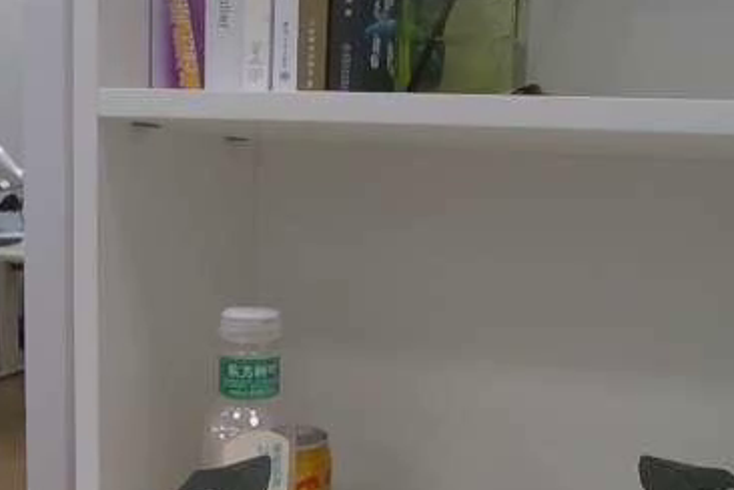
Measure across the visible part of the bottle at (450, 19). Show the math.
Real size ~ 9.3 cm
Edges: (398, 19), (526, 19)
Apparent size = 526 - 398 = 128 px
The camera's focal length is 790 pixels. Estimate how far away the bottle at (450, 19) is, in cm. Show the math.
Depth = focal length * real size / apparent size = 790 * 9.3 / 128 = 57.4 cm
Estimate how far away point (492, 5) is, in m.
0.549
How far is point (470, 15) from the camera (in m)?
0.556
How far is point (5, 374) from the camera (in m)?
4.039
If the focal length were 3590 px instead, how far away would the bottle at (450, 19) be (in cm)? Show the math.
Depth = focal length * real size / apparent size = 3590 * 9.3 / 128 = 260.8 cm
